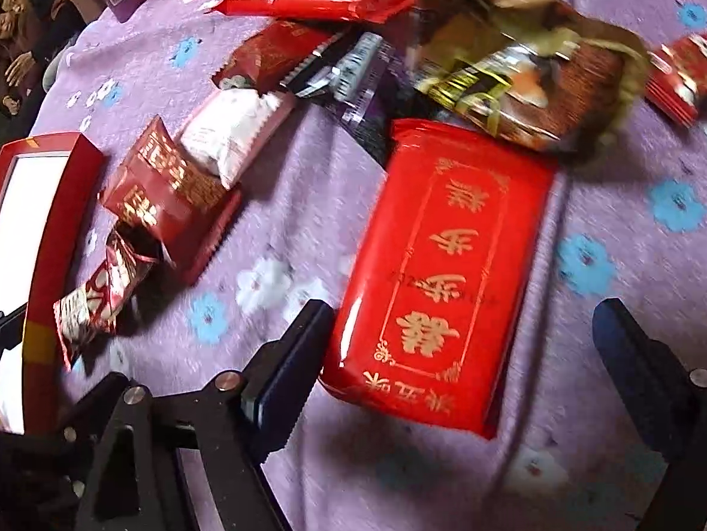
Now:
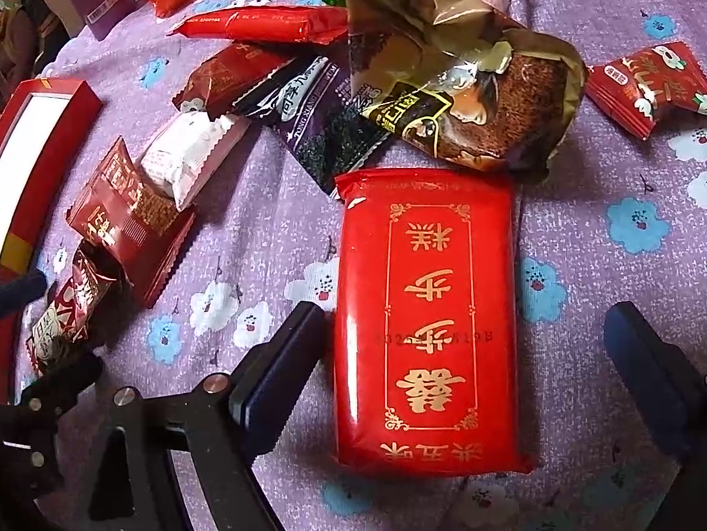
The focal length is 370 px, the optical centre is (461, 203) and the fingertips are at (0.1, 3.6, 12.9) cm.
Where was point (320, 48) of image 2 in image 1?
[372, 26]
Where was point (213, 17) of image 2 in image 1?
out of view
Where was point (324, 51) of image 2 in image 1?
[376, 29]
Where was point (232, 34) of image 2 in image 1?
[275, 12]
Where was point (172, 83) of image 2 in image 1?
[207, 62]
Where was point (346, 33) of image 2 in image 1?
[406, 10]
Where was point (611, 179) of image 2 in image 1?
[653, 162]
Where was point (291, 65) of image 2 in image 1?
[339, 43]
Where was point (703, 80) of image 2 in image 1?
out of view
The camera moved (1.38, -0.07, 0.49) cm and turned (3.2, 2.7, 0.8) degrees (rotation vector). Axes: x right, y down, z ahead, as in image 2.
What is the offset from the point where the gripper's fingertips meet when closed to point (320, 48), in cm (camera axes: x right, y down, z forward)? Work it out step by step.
In image 1: (372, 26)
Lens distortion: too large to triangulate
Depth by eye: about 13.8 cm
Right of the camera: about -6.0 cm
Down from the camera: about -6.5 cm
Offset = (right, down, depth) - fingertips = (-6.0, -6.5, 13.8) - (0.1, 3.6, 12.9) = (-6.1, -10.1, 0.9) cm
Would closing now pinch that exact spot? no
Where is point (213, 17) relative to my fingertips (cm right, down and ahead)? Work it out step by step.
In image 1: out of view, so can't triangulate
Depth by eye: about 13.6 cm
Right of the camera: about -12.4 cm
Down from the camera: about -9.3 cm
Offset = (right, down, depth) - fingertips = (-12.4, -9.3, 13.6) - (0.1, 3.6, 12.9) = (-12.5, -12.9, 0.7) cm
Would closing now pinch that exact spot? no
